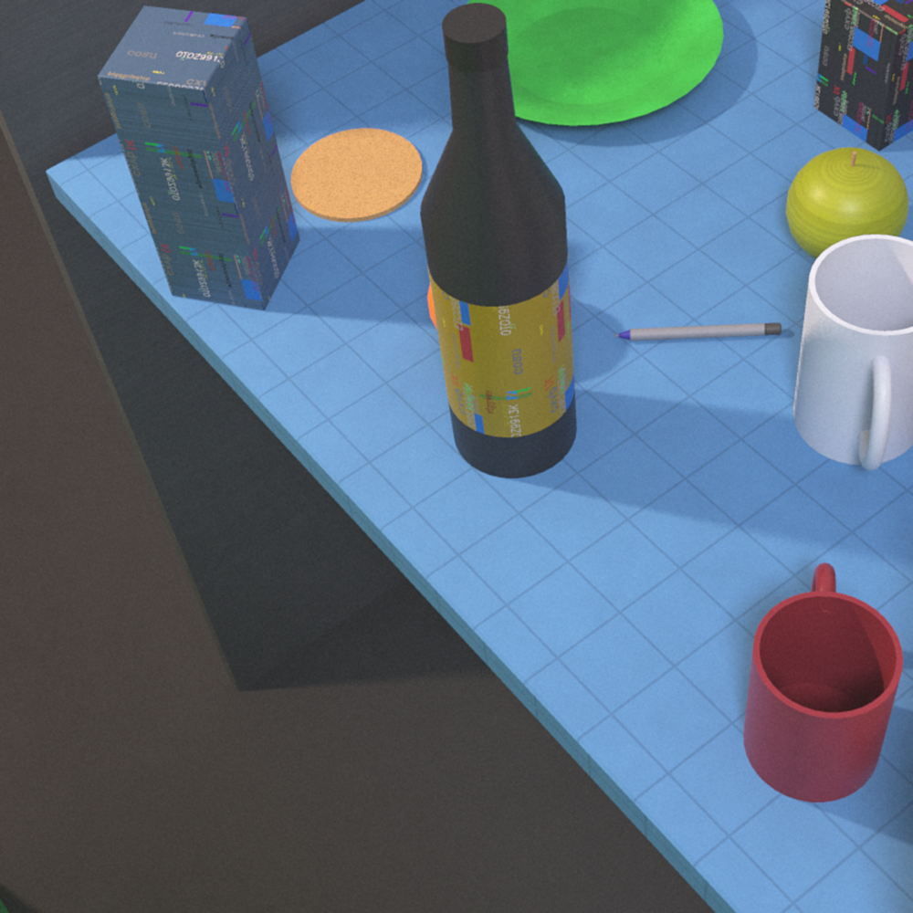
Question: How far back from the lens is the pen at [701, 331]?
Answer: 98.1 centimetres.

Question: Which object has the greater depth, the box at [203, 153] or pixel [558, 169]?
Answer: Pixel [558, 169].

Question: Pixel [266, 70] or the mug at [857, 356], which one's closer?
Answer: The mug at [857, 356].

